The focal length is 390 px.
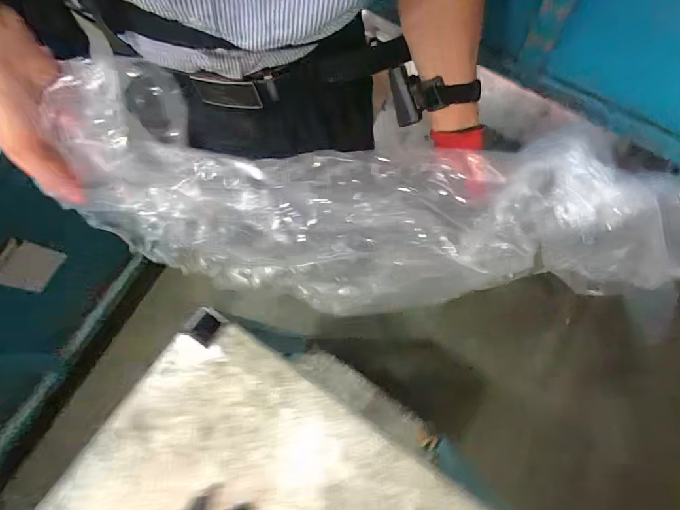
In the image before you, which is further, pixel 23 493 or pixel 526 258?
pixel 23 493

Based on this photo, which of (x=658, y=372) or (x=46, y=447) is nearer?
(x=658, y=372)

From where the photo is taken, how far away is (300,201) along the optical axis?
43.1 centimetres

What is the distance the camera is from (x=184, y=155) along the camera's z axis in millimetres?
378

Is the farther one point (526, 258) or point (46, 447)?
point (46, 447)

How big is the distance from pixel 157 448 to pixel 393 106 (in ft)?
1.65

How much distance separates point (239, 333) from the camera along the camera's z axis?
19.96 inches

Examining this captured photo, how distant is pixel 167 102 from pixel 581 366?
135.2 cm

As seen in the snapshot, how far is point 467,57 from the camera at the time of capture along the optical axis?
0.41 metres

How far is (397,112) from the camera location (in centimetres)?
49.5

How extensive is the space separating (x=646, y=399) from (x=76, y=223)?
166.8 centimetres

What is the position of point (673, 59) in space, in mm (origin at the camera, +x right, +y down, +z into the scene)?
(499, -292, 535)

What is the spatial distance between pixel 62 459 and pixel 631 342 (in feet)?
5.75

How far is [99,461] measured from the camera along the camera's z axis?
482 millimetres

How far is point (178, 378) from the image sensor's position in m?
0.50

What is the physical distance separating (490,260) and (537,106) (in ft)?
0.98

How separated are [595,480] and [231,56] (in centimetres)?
144.8

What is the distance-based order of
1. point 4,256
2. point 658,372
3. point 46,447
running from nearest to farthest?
point 4,256
point 658,372
point 46,447

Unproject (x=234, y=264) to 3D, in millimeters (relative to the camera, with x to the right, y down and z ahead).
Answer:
(-124, 11, 485)

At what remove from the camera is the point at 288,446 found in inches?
18.80

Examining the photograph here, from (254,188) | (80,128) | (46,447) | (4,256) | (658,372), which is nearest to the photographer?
(80,128)

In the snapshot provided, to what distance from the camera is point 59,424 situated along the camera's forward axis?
1.24 meters

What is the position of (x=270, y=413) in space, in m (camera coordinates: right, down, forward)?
(-0.082, 0.194, 0.491)
